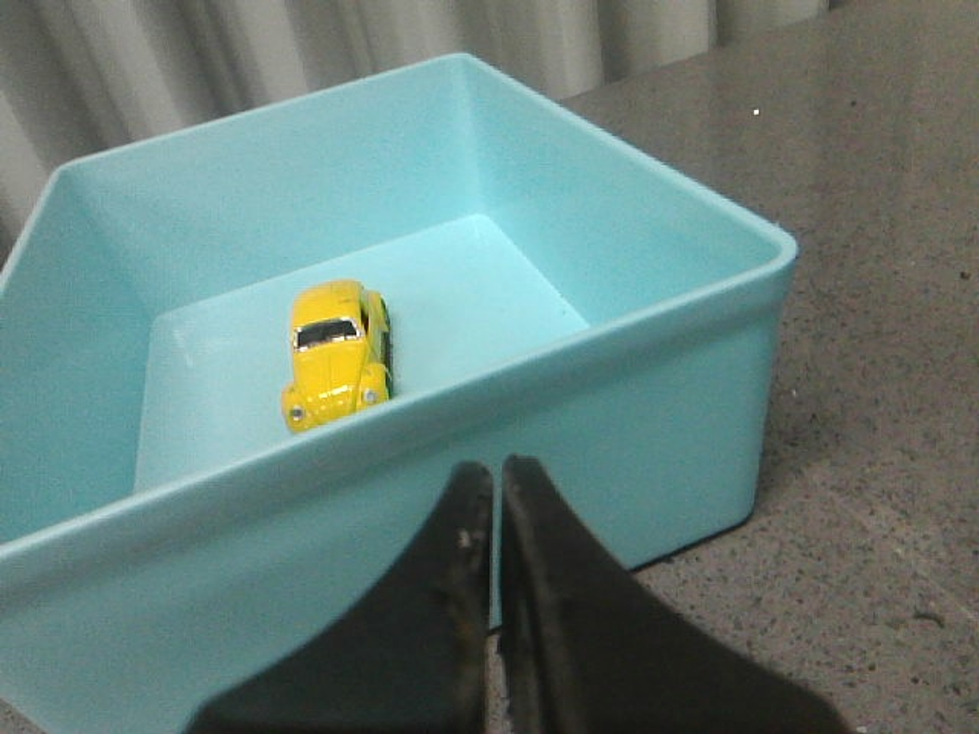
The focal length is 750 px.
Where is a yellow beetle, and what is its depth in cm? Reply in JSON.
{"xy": [341, 328], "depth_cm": 33.4}
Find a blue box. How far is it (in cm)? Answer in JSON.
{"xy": [586, 302], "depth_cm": 35.1}
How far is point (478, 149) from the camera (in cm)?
44.9
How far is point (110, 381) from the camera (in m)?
0.339
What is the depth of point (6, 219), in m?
0.563
